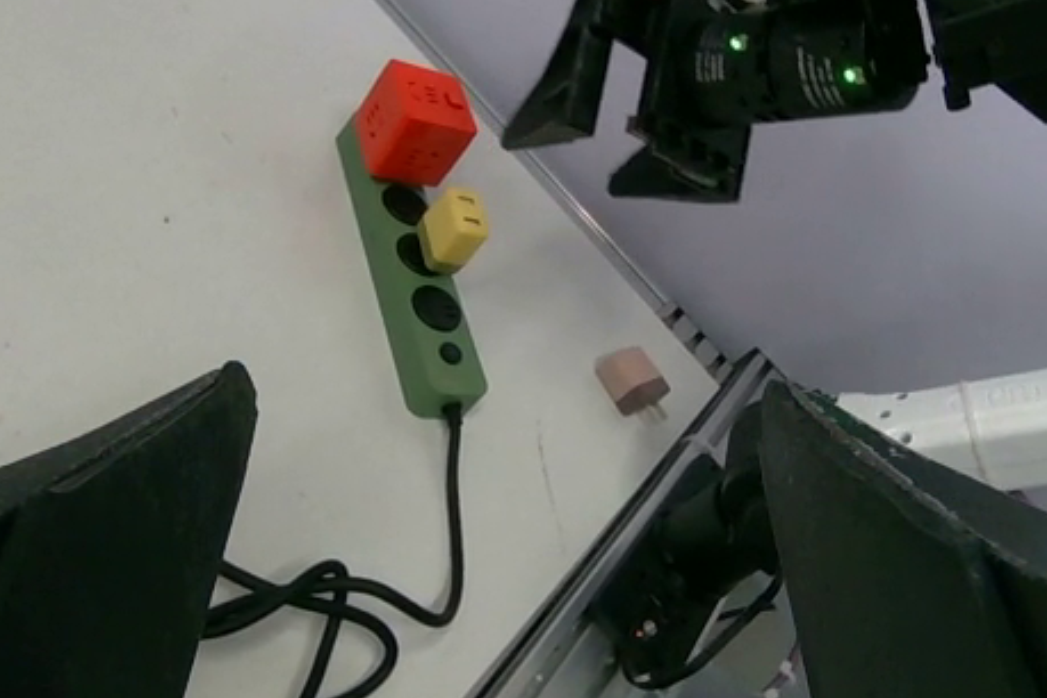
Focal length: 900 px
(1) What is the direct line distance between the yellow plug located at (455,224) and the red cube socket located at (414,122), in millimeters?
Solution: Around 78 millimeters
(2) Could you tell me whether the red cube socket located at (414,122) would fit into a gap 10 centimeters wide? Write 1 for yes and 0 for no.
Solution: 1
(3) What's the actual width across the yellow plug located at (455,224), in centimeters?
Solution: Around 5.6 centimeters
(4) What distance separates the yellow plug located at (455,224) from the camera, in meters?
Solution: Around 0.573 meters
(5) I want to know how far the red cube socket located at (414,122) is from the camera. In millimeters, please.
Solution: Around 593 millimeters
